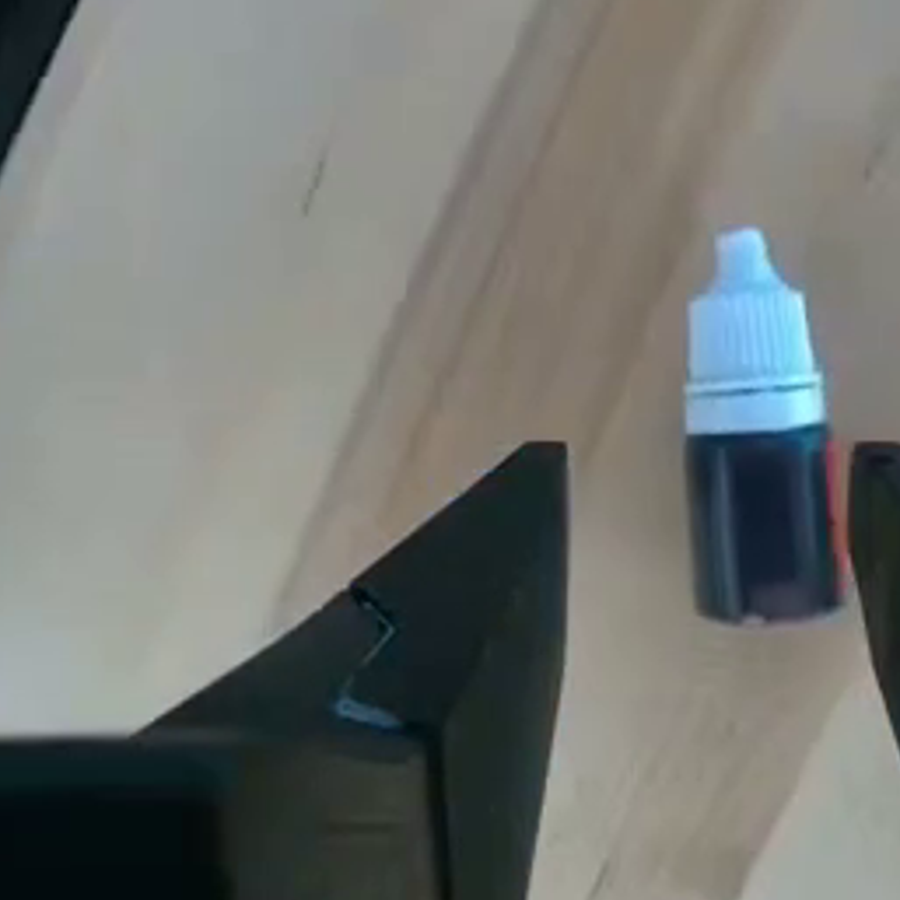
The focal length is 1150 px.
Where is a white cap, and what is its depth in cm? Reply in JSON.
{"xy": [751, 372], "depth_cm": 12.8}
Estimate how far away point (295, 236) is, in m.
0.154
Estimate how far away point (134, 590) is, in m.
0.155
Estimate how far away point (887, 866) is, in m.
0.144
